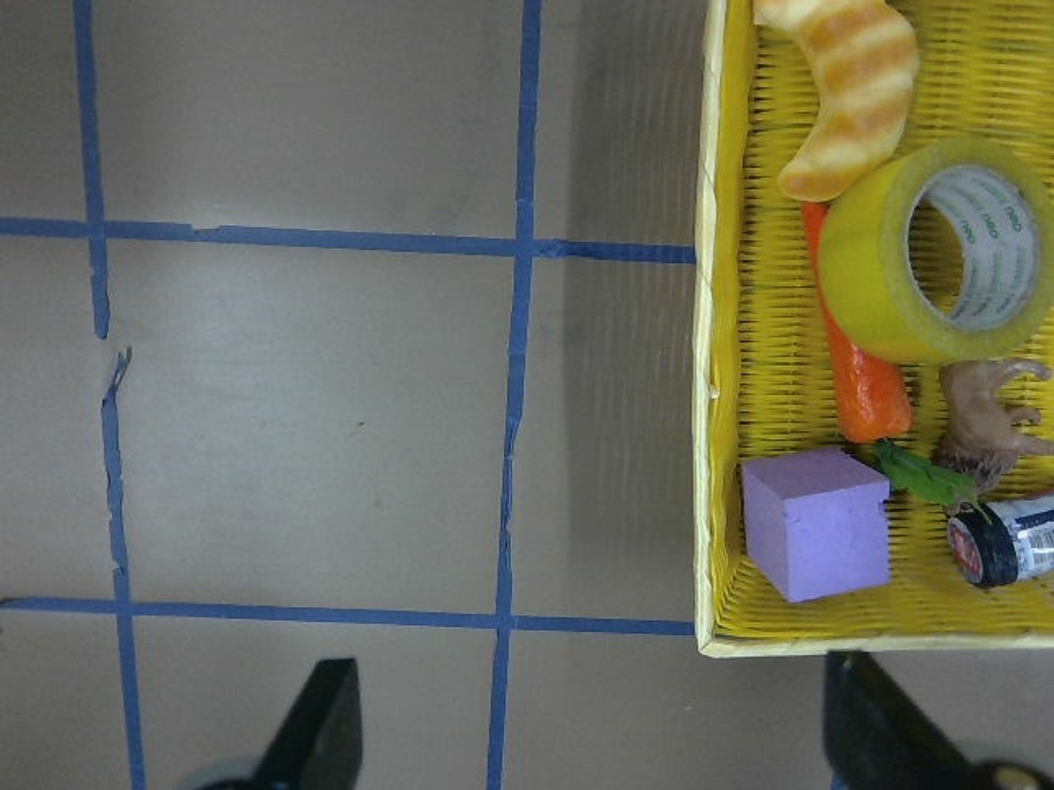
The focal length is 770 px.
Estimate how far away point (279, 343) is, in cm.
45.1
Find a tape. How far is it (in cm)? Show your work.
Position in the image: (993, 201)
Edge pixels: (936, 144), (936, 361)
Apparent size = 361 - 144 = 217 px
Real size ≈ 10.4 cm
Depth = focal length × real size / apparent size = 770 × 10.4 / 217 = 36.9 cm
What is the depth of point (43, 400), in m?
0.460
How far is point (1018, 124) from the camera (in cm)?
41.7
